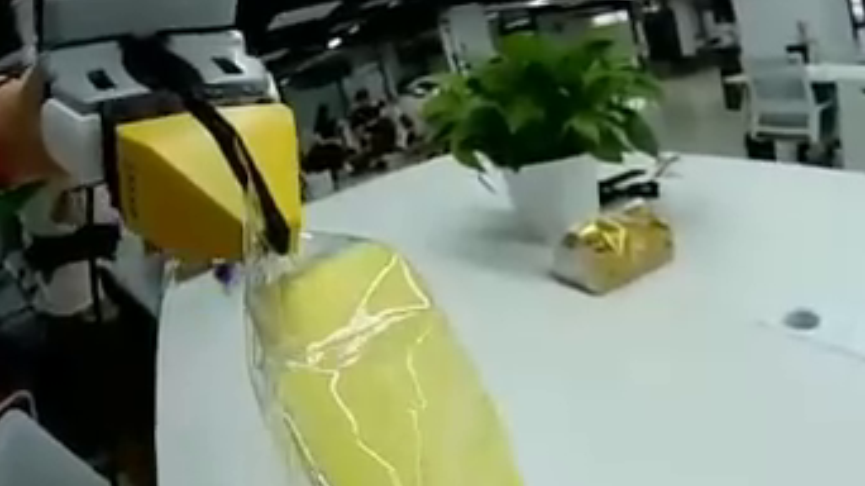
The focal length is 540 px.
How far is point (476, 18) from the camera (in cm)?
521.3
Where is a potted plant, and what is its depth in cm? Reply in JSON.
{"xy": [552, 107], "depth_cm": 70.6}
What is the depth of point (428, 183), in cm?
156.1
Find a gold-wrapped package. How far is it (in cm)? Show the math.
Pixel: (625, 244)
Edge pixels: (594, 218), (629, 283)
Size in pixels = √((629 − 594)² + (283 − 218)²) = 74 px
True size ≈ 8.8 cm
Distance from the camera = focal length × true size ÷ size in pixels = 540 × 8.8 ÷ 74 = 64.2 cm
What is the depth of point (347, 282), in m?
0.105
